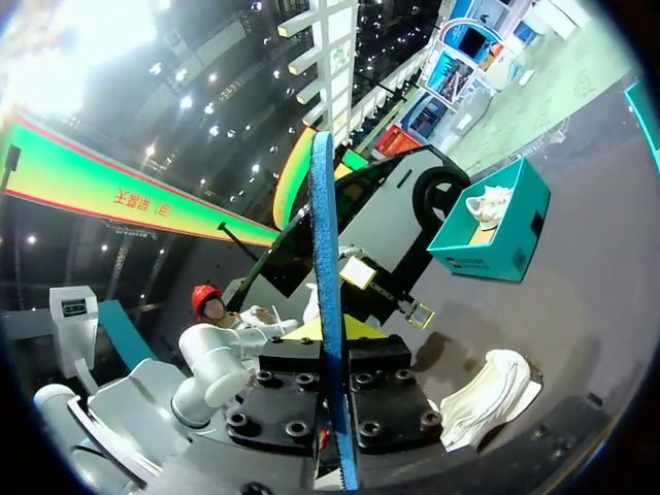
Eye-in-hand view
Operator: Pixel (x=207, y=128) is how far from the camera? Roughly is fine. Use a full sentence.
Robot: From where the picture was taken, pixel (x=207, y=128) is about 466 centimeters away.
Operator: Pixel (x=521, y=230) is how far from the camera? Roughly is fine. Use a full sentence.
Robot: From where the picture was taken, pixel (x=521, y=230) is about 37 centimeters away.
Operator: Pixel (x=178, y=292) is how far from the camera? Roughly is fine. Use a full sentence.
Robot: From where the picture was taken, pixel (x=178, y=292) is about 620 centimeters away.
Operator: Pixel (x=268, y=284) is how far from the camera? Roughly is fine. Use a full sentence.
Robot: From where the picture was taken, pixel (x=268, y=284) is about 272 centimeters away.
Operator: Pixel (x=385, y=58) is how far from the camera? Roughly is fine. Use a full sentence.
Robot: From where the picture was taken, pixel (x=385, y=58) is about 664 centimeters away.
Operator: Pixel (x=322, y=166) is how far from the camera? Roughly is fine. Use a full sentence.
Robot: From where the picture was taken, pixel (x=322, y=166) is about 9 centimeters away.
